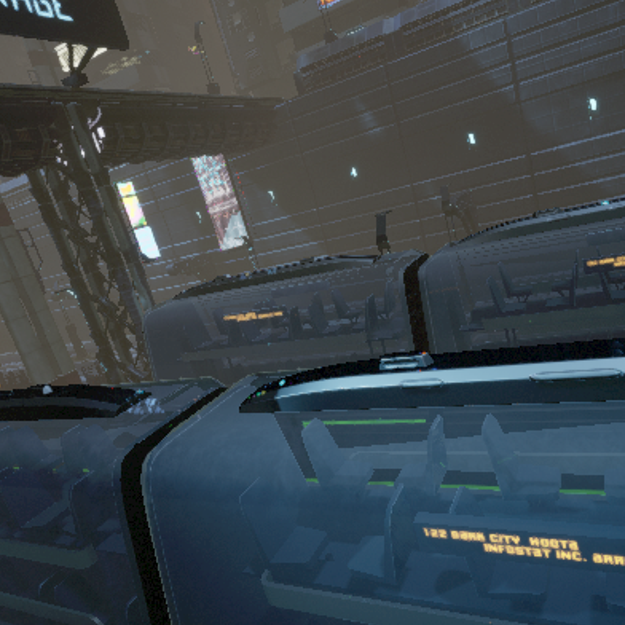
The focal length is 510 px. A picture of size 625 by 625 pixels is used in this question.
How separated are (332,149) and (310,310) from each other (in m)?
18.7

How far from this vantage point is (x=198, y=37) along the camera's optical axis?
3376 cm

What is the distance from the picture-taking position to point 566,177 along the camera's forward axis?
23185mm

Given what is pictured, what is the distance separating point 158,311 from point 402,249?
1666cm

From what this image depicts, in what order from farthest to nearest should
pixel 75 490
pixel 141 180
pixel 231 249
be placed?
pixel 141 180, pixel 231 249, pixel 75 490

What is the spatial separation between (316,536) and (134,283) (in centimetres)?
1767

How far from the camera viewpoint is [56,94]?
720 inches

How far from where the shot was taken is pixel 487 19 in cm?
2318

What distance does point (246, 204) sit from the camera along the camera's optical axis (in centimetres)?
3243

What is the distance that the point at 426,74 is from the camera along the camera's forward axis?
24.8m

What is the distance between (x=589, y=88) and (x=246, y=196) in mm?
19688

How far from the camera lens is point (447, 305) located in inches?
442

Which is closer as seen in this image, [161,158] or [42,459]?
[42,459]

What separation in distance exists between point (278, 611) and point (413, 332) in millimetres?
5882

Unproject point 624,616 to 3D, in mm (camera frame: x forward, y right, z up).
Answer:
(3579, 2334, -2272)

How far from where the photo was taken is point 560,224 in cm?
925

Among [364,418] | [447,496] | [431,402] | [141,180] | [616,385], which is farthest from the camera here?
[141,180]

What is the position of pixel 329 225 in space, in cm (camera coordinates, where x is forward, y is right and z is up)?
(3014, 110, 508)

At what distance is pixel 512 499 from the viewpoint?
15.7ft

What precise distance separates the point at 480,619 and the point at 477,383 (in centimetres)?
173

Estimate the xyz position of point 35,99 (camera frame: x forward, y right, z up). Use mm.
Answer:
(18234, -9230, 7155)

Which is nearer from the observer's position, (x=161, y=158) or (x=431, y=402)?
(x=431, y=402)

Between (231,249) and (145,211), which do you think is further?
(145,211)
